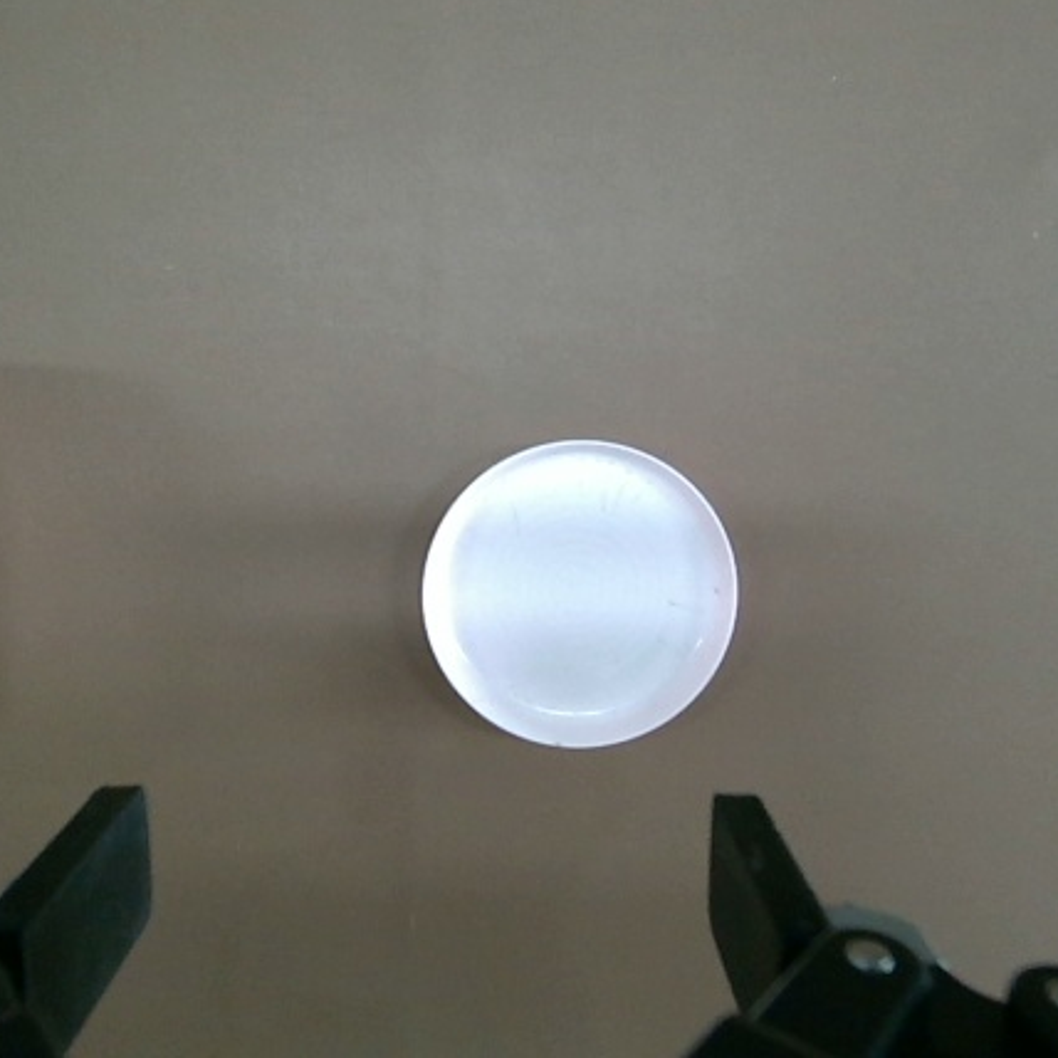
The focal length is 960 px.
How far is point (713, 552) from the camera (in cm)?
56.4
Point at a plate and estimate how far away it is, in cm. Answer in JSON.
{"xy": [582, 577], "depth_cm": 57.6}
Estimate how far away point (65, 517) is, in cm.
57.6
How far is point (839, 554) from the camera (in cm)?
57.9
